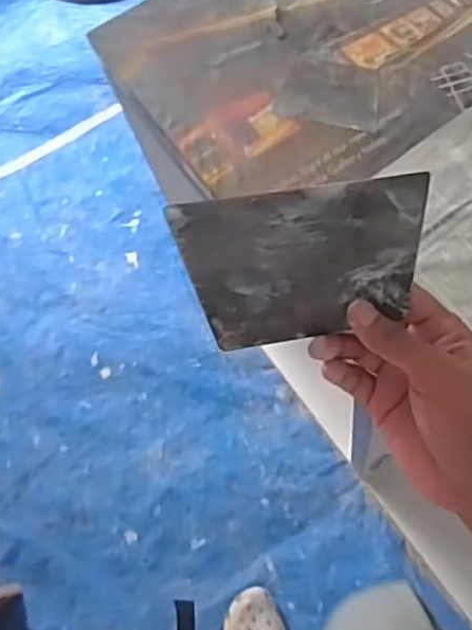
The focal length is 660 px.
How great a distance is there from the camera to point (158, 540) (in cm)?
145.1

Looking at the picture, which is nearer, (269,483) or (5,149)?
(269,483)

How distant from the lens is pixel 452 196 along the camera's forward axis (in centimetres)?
76.9

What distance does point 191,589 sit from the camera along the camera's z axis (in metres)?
1.418

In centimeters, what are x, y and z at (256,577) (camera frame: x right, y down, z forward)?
(4.8, 53.4, 141.8)

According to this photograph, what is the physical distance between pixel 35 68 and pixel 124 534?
1.306 meters

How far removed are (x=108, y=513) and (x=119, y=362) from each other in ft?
1.074

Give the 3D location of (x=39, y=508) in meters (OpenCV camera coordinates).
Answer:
(-0.409, 0.405, 1.506)

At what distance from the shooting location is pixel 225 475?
1.484 meters

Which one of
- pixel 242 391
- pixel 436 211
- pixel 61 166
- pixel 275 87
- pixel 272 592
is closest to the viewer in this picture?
pixel 436 211

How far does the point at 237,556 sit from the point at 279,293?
116.2 centimetres

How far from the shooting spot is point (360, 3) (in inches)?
35.20

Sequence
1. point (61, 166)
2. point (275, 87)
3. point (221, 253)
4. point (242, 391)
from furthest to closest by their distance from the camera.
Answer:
point (61, 166) > point (242, 391) > point (275, 87) > point (221, 253)

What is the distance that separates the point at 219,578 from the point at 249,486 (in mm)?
186

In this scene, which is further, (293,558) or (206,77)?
(293,558)

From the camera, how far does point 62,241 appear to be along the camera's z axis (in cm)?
172.8

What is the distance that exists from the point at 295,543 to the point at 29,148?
1268 millimetres

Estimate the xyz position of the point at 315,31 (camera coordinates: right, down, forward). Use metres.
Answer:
(0.111, -0.395, 0.885)

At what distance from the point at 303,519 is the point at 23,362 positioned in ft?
2.404

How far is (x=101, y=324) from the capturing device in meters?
1.630

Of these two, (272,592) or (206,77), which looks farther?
(272,592)

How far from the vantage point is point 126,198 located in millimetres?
1747

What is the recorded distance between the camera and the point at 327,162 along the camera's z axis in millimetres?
811
